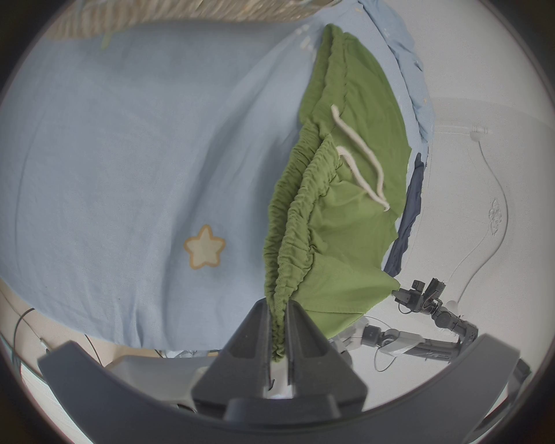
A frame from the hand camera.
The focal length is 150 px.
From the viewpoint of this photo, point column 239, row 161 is 11.3 cm away.
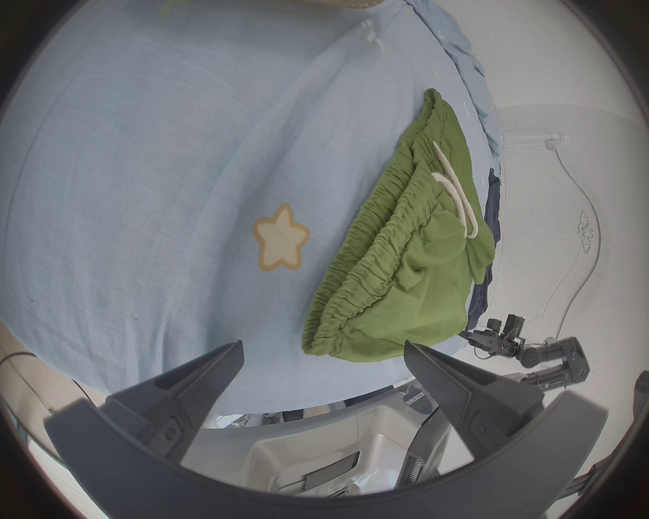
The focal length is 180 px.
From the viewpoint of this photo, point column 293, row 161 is 9.6 cm away.
